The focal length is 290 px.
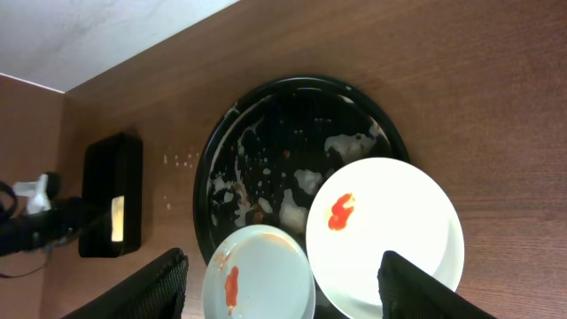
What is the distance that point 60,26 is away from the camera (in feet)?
2.05

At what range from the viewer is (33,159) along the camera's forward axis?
0.86m

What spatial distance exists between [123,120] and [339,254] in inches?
24.84

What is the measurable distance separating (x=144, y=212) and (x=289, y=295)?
0.39m

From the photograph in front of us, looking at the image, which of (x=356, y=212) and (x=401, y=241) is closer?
(x=401, y=241)

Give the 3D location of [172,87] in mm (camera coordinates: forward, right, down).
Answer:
(634, -240, -158)

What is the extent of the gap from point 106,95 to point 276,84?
1.926 ft

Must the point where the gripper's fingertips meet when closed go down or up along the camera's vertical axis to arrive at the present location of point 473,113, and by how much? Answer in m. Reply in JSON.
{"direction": "up", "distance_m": 0.086}

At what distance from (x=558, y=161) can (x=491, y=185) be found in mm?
60

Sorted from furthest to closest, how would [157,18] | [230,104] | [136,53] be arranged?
[136,53] > [157,18] > [230,104]

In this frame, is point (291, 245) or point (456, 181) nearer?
point (456, 181)

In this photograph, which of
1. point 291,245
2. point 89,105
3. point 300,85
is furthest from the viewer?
point 89,105

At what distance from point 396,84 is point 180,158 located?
42.3cm

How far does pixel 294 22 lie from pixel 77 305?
0.83 m

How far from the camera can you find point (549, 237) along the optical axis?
0.903 feet

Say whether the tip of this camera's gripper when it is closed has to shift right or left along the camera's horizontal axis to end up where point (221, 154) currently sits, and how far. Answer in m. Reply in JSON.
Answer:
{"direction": "left", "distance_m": 0.108}

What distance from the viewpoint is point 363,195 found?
0.36m

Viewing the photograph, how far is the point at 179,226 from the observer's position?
21.84 inches

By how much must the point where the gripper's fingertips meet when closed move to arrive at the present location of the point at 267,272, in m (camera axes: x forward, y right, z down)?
(0.329, -0.020, 0.133)

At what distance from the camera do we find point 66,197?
0.83 metres

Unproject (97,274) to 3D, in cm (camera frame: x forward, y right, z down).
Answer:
(68.2, -43.9, 27.7)

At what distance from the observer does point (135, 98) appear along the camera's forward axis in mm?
710

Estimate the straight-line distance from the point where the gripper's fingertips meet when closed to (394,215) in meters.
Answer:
0.28

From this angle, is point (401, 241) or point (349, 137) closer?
point (401, 241)

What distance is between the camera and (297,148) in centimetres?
43.7

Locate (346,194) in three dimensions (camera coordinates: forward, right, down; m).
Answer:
(0.375, 0.086, 0.047)

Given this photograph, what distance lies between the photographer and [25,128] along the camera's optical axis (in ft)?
2.78
